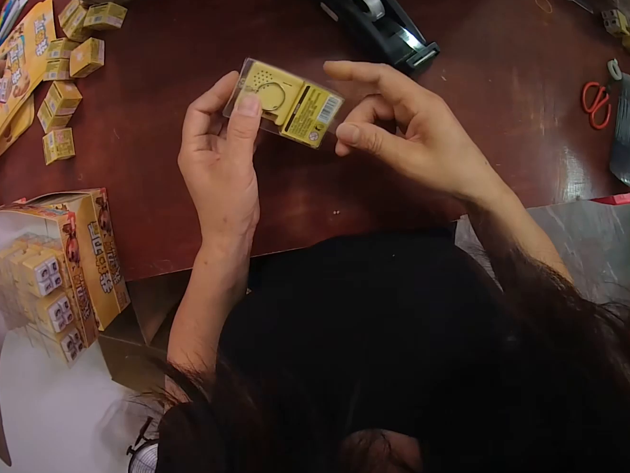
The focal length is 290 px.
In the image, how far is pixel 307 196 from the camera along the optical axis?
35.5 centimetres

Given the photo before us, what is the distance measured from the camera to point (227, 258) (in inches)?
9.79

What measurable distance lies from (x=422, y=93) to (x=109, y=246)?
45.4cm

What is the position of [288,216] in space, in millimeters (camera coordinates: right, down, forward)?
(-33, -25, 364)

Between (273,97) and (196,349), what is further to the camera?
(196,349)

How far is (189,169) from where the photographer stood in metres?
0.219

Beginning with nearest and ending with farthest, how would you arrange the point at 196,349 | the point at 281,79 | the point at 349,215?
the point at 281,79
the point at 196,349
the point at 349,215

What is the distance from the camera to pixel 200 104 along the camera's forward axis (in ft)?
0.691

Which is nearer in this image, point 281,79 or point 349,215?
point 281,79

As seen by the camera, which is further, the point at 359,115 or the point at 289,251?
the point at 289,251

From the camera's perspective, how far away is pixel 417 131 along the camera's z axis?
0.197m

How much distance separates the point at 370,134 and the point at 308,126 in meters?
0.053

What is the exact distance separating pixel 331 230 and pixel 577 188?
0.395 metres

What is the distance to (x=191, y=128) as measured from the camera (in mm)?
214

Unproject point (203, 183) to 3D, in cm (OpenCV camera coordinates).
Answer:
(-8.9, -4.2, 21.8)

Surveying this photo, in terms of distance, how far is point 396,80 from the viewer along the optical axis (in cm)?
18.5

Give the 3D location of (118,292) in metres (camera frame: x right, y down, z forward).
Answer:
(-0.324, 0.087, 0.397)

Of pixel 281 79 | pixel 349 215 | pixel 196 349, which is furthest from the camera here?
pixel 349 215

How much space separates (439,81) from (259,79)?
22.1 cm

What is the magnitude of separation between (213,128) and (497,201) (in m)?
0.253

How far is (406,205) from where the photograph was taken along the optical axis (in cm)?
37.9

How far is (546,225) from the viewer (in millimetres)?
978

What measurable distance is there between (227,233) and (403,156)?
0.493 feet
